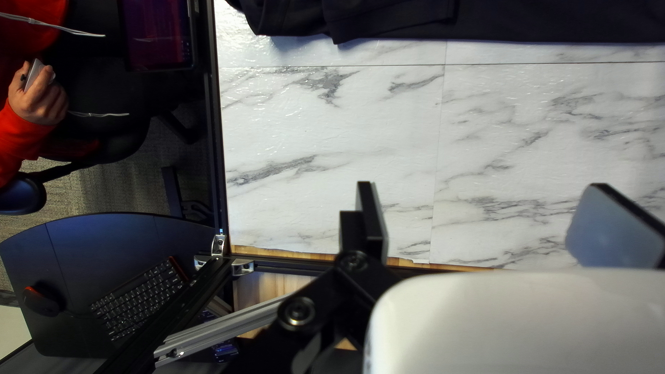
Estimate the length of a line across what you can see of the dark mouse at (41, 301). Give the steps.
Real size ≈ 9.9 cm
Opposite edges: (23, 291), (59, 312)
Size in the image = √((59 − 23)² + (312 − 291)²) = 42 px
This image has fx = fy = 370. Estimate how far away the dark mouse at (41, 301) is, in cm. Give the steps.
Distance from the camera = focal length × real size ÷ size in the image = 370 × 9.9 ÷ 42 = 87.2 cm
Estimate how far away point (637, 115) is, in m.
0.441
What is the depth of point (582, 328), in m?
0.067
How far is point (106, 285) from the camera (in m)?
0.891
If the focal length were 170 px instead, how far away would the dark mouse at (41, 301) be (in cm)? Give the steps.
Distance from the camera = focal length × real size ÷ size in the image = 170 × 9.9 ÷ 42 = 40.1 cm
